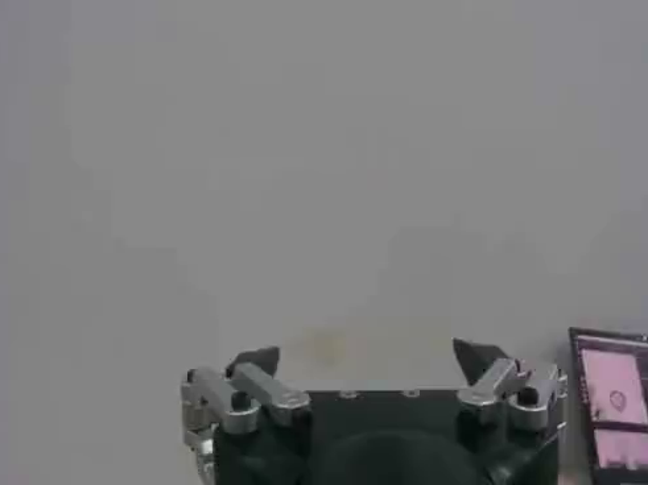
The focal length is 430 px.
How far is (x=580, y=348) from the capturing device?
69.9 centimetres

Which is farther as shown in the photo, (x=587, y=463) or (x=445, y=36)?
(x=445, y=36)

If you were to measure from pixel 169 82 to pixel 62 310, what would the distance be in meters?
0.408

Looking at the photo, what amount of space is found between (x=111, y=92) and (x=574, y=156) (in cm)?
82.8

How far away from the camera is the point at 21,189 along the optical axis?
0.709 meters

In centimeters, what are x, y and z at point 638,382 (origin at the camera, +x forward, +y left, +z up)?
(69.3, -53.6, -23.9)

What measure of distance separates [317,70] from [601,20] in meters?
0.581

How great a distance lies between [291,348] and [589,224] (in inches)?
23.21

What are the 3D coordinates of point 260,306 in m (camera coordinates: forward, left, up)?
(0.708, 0.102, -0.104)

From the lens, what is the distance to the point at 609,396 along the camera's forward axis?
2.209ft

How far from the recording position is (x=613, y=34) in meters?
0.818

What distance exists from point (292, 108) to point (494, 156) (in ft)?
1.217

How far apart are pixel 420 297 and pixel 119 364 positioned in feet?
1.640

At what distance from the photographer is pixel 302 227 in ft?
2.380

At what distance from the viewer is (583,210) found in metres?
0.773

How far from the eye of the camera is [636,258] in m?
0.774

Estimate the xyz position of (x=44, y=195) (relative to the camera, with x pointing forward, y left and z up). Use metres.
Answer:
(0.709, 0.446, 0.075)

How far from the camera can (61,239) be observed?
0.707m

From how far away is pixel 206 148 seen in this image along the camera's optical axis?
72.7 cm
